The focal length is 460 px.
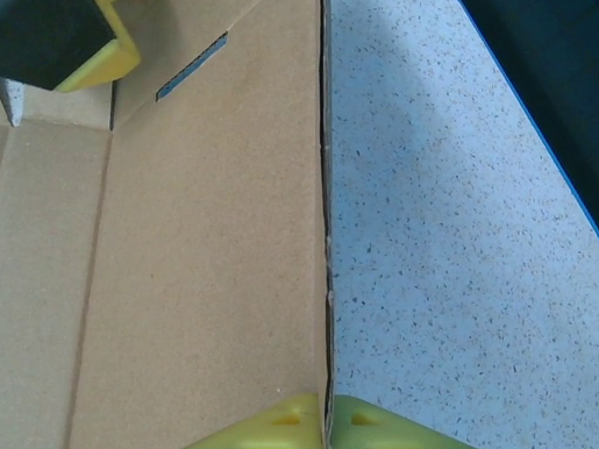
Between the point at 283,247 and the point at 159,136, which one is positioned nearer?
the point at 283,247

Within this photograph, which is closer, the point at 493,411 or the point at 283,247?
the point at 283,247

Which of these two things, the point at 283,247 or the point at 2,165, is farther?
the point at 2,165

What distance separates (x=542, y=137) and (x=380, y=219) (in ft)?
0.700

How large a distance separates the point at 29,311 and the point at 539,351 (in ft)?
1.124

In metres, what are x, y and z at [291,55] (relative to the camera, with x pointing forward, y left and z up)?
(0.156, 0.003, 0.057)

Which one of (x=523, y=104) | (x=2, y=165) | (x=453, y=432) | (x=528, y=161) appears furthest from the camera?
(x=523, y=104)

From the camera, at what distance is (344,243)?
0.306 metres

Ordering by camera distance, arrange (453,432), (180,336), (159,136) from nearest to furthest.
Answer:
(180,336)
(159,136)
(453,432)

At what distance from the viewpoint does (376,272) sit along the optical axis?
308mm

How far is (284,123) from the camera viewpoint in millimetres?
150

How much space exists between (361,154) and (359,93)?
1.95 inches

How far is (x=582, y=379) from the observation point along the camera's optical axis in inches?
13.65

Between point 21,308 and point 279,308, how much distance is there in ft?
0.517

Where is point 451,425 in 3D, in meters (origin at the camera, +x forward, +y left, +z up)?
(0.296, -0.103, -0.136)

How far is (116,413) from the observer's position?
0.617 feet

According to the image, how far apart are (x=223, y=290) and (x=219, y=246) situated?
0.016 m

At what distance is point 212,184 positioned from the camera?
0.568ft

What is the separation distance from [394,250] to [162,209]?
0.177 m

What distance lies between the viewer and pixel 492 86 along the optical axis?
400mm

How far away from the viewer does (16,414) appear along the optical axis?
0.208 m

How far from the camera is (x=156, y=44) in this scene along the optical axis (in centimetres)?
23.8

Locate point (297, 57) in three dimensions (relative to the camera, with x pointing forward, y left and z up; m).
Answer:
(0.154, 0.001, 0.055)
